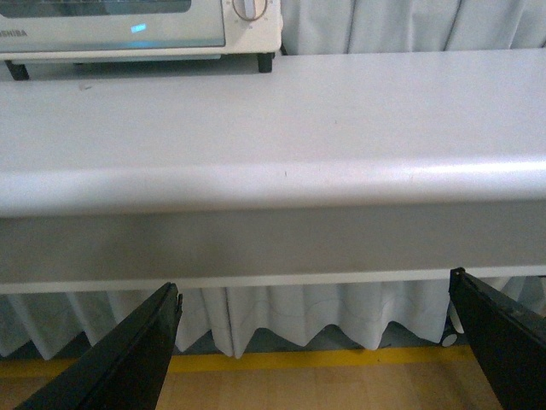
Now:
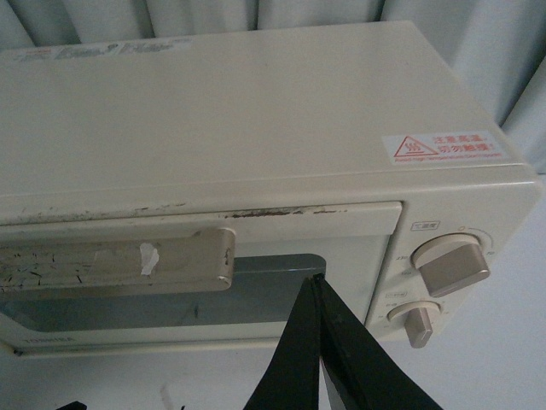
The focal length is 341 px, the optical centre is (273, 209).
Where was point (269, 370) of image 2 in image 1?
on the gripper
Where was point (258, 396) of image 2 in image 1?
on the gripper
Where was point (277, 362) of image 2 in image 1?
on the gripper
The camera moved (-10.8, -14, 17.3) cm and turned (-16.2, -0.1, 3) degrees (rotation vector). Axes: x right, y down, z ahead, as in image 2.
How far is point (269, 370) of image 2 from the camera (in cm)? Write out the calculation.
Same point in image 1: it moves with the camera, so can't triangulate
Depth ≈ 6.6 cm
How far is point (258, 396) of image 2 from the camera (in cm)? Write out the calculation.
Same point in image 1: it moves with the camera, so can't triangulate
Depth ≈ 6.0 cm
